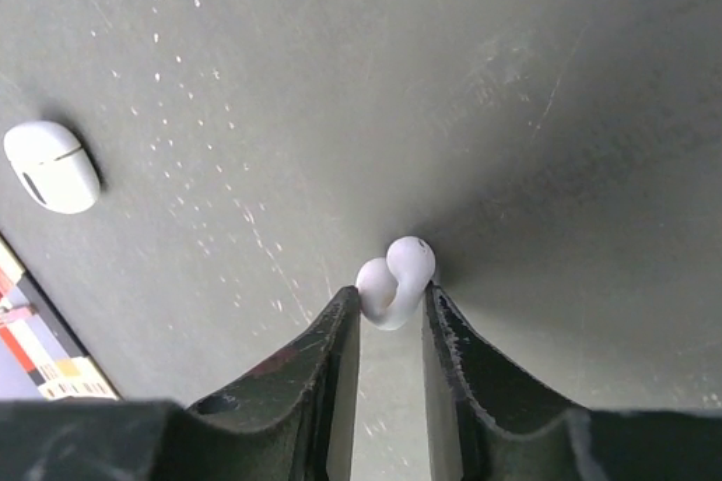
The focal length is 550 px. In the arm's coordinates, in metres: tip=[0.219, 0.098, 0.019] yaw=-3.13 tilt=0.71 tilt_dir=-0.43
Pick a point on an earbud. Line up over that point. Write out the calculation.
Earbud: at (389, 283)
Where the gripper would land: (393, 295)
Error right in the image: about -0.002 m
Error up in the image: about 0.004 m
Image right, in the arm's axes = (cos(yaw), sin(yaw)) = (cos(-3.13), sin(-3.13)) = (-1.000, -0.012)
Image up, in the arm's axes = (-sin(yaw), cos(yaw)) = (0.012, -1.000)
Move = error right * image right + error up * image up = -0.002 * (-1.000, -0.012) + 0.004 * (0.012, -1.000) = (0.002, -0.004) m
Target = tip + move = (0.219, 0.098) + (0.002, -0.004) = (0.221, 0.094) m
Length of the move = sqrt(0.002^2 + (-0.004)^2) = 0.004 m
Already lined up (within 0.02 m)? 0.004 < 0.02, so yes
